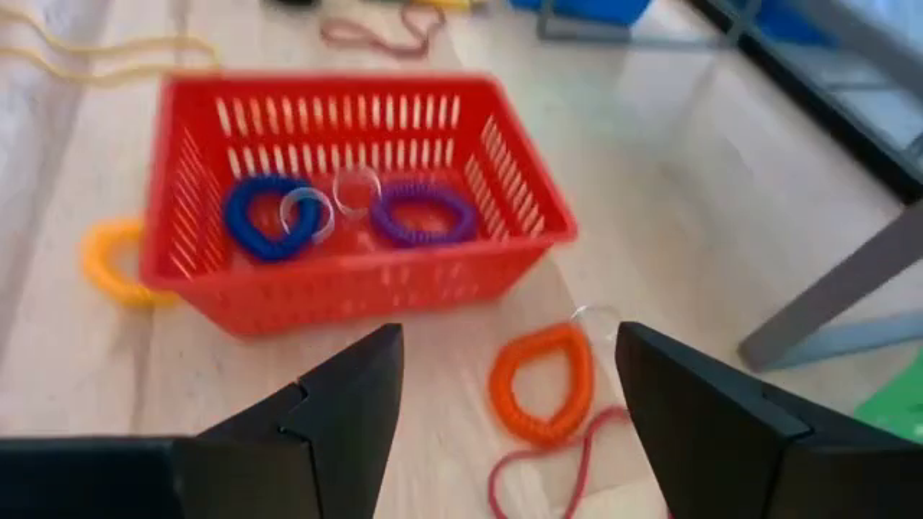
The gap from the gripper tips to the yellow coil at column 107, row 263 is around 190 mm.
